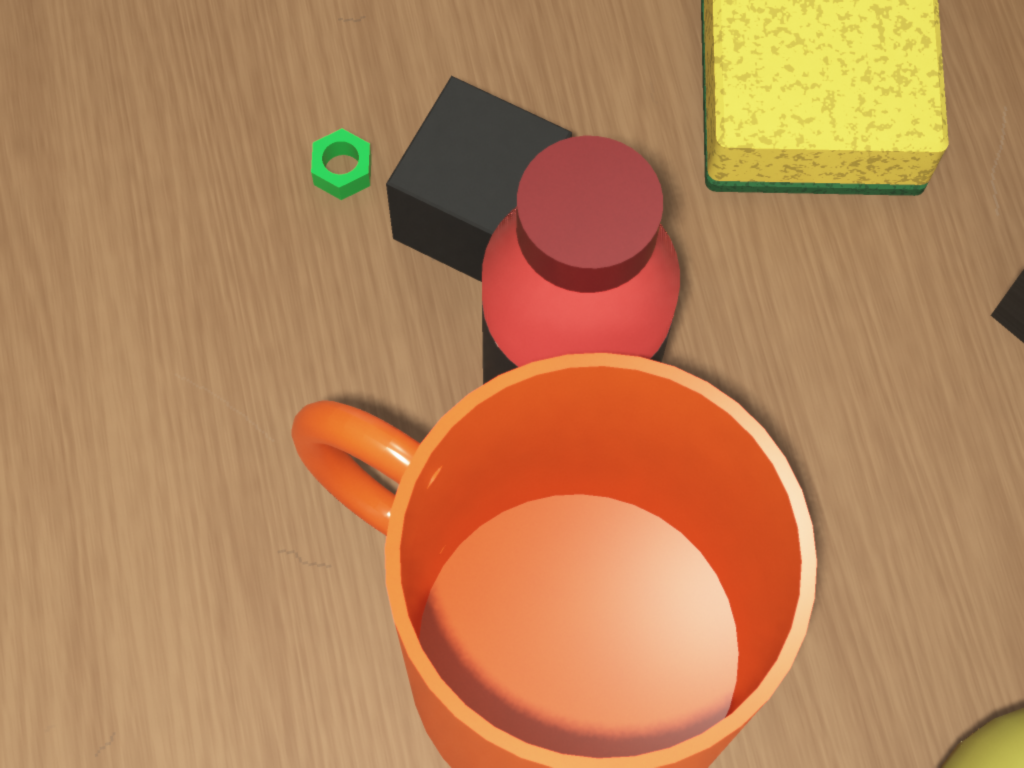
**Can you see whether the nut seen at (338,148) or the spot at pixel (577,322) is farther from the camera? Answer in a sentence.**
I'd go with the nut seen at (338,148).

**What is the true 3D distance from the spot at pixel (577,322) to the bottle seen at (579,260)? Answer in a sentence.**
The distance is about 0.025 meters.

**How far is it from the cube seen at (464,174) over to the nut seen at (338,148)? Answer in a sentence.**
My estimate is 0.054 meters.

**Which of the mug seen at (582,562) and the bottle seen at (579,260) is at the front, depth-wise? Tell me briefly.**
The bottle, it seems.

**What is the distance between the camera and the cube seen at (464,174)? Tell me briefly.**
Around 0.461 meters.

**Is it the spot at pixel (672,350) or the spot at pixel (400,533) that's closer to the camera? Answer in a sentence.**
Pretty sure it's the spot at pixel (400,533).

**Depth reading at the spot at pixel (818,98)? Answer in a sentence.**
I'd say 0.477 meters.

